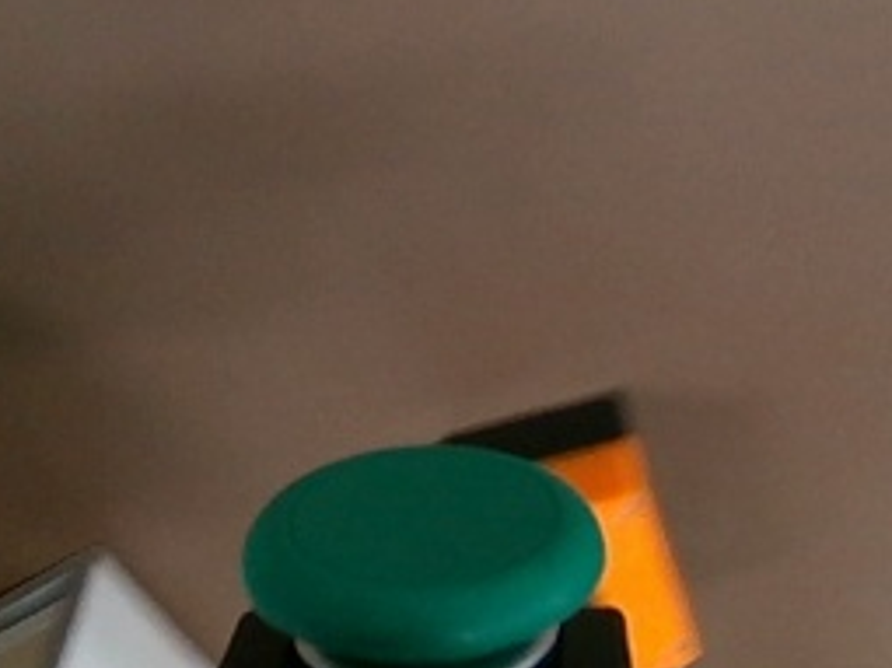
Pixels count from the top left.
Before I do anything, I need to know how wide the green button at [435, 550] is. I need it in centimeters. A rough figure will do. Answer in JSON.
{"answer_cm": 4}
